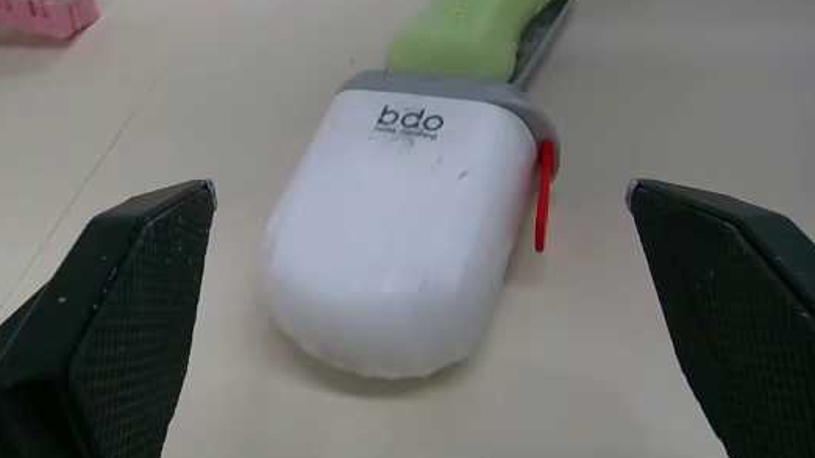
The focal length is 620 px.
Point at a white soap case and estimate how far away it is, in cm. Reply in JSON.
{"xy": [391, 236], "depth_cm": 15.4}
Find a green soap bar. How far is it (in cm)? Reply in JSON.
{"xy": [467, 35], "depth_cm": 21.1}
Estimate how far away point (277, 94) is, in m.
0.265
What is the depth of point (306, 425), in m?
0.163
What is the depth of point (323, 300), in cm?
15.0
